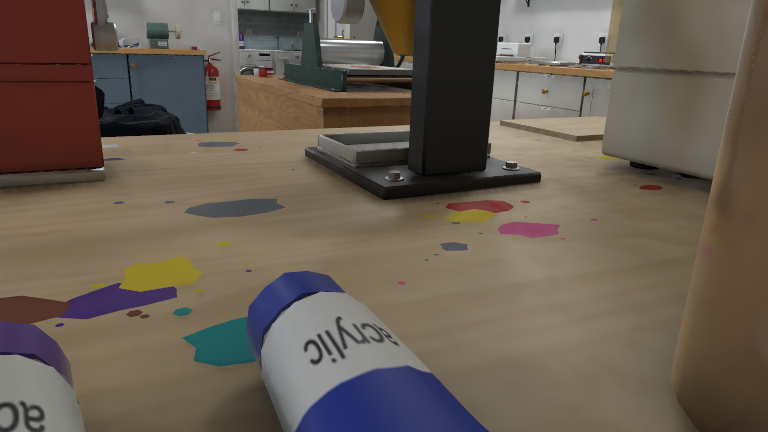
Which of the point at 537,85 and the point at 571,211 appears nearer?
the point at 571,211

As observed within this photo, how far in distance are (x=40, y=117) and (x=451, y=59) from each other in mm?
241

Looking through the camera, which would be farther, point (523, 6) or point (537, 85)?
point (523, 6)

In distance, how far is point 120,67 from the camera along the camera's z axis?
4150mm

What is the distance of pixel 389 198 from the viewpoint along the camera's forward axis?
12.49 inches

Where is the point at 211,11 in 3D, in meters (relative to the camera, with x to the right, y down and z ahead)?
(-1.532, -1.817, 4.875)

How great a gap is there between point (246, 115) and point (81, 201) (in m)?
2.443

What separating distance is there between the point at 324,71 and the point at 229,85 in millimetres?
3330

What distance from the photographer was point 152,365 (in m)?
0.150

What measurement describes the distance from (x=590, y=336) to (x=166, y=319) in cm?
13.5

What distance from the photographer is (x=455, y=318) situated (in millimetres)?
182

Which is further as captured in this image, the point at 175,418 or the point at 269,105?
the point at 269,105

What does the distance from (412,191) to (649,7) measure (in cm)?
22.2

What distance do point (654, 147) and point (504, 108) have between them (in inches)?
128.16

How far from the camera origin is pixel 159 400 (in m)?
0.136

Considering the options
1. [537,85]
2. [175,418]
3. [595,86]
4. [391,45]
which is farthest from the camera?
[537,85]

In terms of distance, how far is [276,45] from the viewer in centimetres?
776.2

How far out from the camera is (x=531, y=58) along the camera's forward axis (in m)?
3.735

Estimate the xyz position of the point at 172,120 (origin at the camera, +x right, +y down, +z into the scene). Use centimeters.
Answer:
(-68.2, -30.8, 177.0)

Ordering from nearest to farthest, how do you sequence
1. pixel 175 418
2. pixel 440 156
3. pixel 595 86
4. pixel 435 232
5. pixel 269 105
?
pixel 175 418 < pixel 435 232 < pixel 440 156 < pixel 269 105 < pixel 595 86

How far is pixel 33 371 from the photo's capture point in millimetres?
100

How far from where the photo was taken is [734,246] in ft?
0.394

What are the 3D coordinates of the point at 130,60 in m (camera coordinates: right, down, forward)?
(-1.925, -1.181, 4.168)
